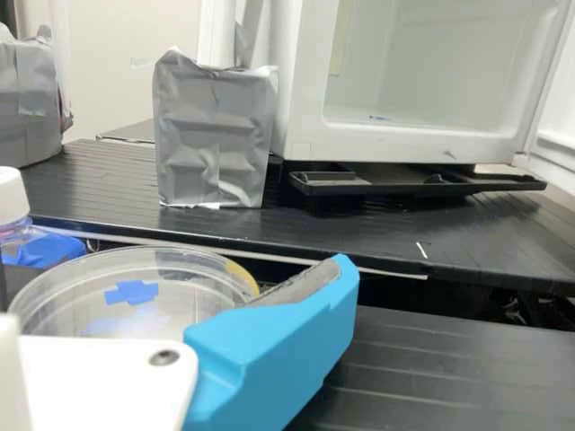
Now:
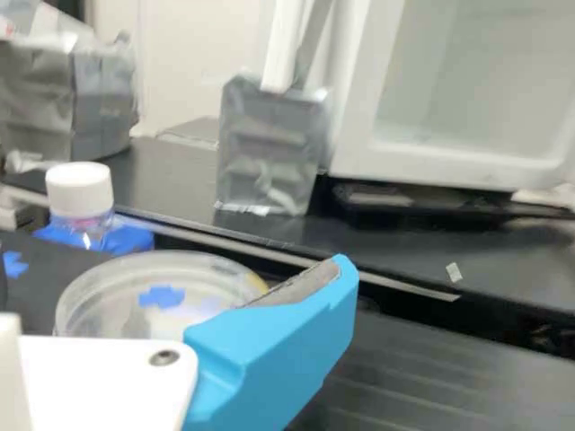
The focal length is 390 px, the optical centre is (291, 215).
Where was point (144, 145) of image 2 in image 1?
[77, 150]
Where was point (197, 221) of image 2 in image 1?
[141, 222]
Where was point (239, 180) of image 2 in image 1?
[183, 174]
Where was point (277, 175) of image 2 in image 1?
[225, 165]
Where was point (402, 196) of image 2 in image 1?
[363, 177]
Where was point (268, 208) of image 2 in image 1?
[219, 203]
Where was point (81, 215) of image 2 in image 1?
out of view
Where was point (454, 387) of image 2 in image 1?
[437, 374]
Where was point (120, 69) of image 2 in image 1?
[41, 64]
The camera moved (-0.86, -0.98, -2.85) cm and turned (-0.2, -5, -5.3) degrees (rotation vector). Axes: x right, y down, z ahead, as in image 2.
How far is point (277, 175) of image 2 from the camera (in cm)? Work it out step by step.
Match in image 1: (225, 165)
Lens distortion: small
With the camera's turn undone = (225, 165) rotated by (0.2, 5, 5.3) degrees = (264, 160)
Shift in y = 160 - 175 = -15 px
Pixels from centre = 160 - 215 = -55 px
Depth = (focal length × move down - pixels from centre × move ahead) / shift = (390 × (-0.98) - (-55) × (-2.85)) / (-15) = (-382.2 - 156.75) / (-15) = -538.95 / (-15) = 35.9 cm
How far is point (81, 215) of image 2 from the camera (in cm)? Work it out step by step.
Match in image 1: out of view, so can't triangulate
Estimated depth ≈ 26.9 cm
